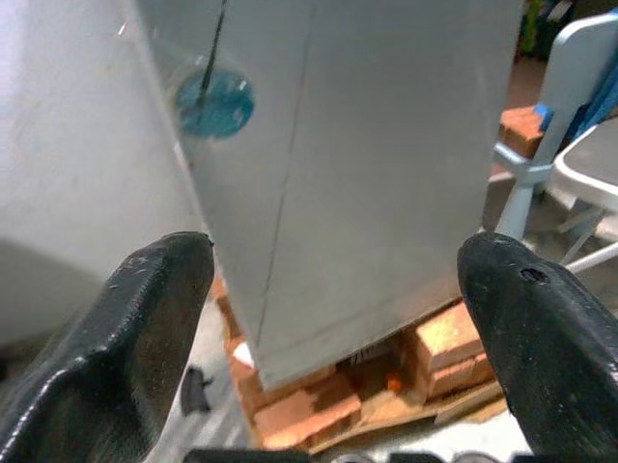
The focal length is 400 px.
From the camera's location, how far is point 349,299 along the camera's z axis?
62.4 cm

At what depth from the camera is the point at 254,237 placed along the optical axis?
480mm

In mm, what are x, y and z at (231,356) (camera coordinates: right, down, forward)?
(-160, 254, 798)

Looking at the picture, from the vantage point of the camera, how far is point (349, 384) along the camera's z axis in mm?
834

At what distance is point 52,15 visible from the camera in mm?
658

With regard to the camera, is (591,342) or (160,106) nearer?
(591,342)

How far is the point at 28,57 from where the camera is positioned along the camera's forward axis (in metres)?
0.681

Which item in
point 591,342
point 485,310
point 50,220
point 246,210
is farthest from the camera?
point 50,220

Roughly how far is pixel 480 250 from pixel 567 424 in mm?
41

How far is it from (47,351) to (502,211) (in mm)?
1254

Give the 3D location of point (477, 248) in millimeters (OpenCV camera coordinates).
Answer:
(41, 4, 97)

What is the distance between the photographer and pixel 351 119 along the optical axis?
44.6cm

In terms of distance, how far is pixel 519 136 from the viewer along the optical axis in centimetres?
102.3

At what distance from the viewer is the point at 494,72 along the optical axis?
1.678 ft

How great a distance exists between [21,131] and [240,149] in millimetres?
588

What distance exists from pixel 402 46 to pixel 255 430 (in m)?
0.752

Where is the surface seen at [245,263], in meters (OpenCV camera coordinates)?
(-0.081, 0.041, 0.497)

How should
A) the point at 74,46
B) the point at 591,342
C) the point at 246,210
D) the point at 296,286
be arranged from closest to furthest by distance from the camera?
1. the point at 591,342
2. the point at 246,210
3. the point at 296,286
4. the point at 74,46

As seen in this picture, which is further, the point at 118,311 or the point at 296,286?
the point at 296,286

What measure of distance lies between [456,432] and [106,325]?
2.939 feet

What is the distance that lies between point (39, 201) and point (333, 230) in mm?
673

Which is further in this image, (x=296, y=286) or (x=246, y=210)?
(x=296, y=286)

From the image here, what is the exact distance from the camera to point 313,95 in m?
0.408
